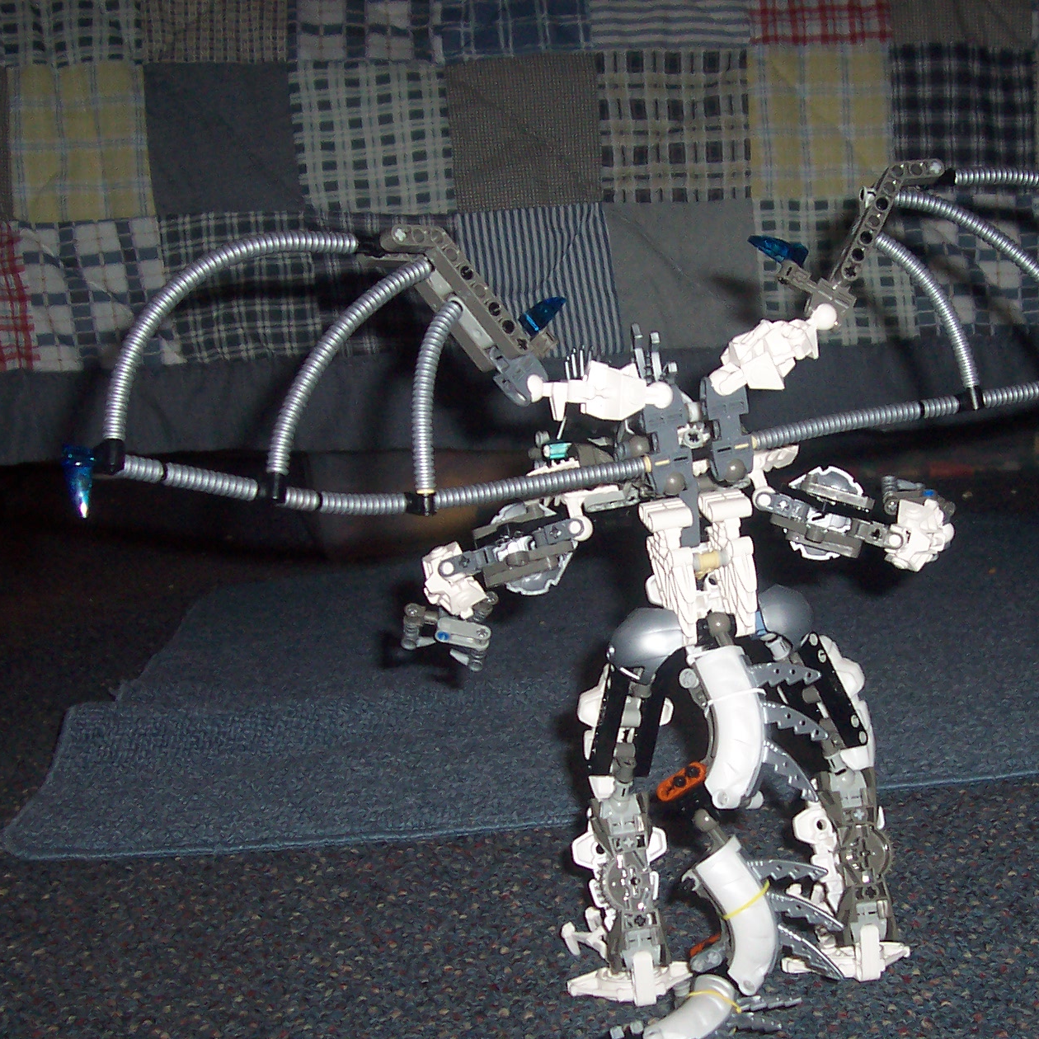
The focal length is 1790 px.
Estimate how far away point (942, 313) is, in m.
0.698
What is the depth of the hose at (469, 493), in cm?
61.6
